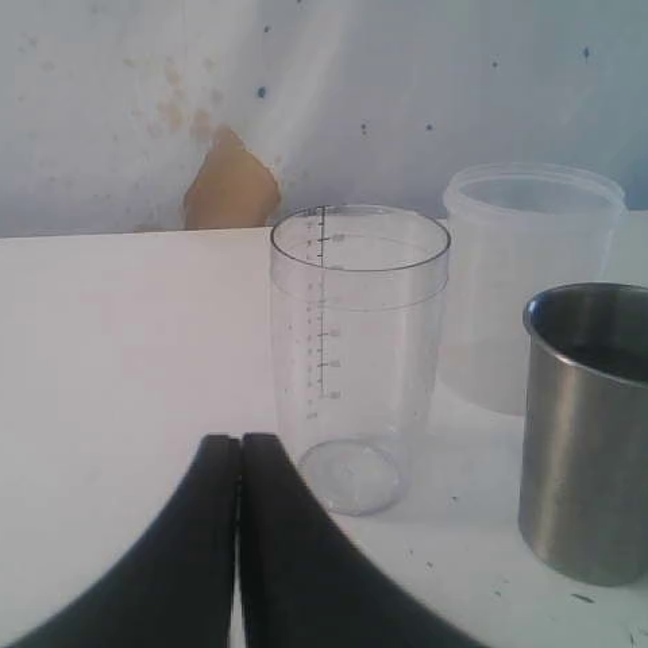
[request] Could you tell me how far to the left or right the cloudy translucent container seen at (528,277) is from the fingers?
[reply] right 165 mm
[request] Left or right of the gripper: the tumbler?
[reply] right
